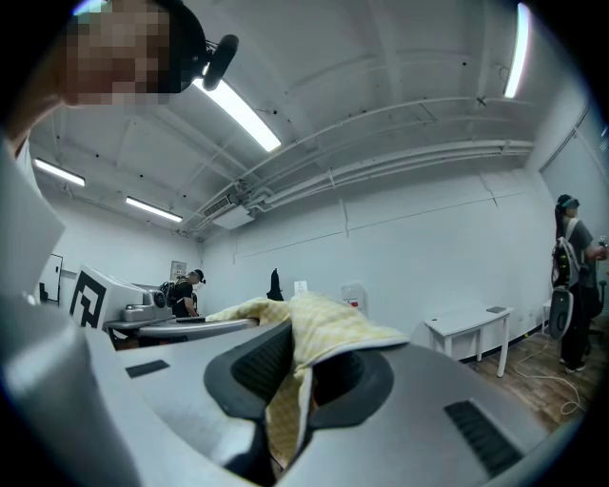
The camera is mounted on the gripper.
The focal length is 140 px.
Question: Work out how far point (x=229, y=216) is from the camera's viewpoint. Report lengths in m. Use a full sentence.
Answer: From where the picture was taken, point (x=229, y=216) is about 2.56 m away.

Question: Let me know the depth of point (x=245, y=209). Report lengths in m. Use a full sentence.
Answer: Point (x=245, y=209) sits 2.45 m from the camera.

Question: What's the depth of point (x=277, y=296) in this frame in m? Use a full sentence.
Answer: Point (x=277, y=296) lies at roughly 2.01 m from the camera.

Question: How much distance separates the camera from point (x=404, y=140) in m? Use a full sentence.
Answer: The camera sees point (x=404, y=140) at a depth of 1.72 m.

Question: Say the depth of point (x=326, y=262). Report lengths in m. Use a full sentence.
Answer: Point (x=326, y=262) sits 2.08 m from the camera.

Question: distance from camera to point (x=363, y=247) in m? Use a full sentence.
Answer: Point (x=363, y=247) sits 1.89 m from the camera.

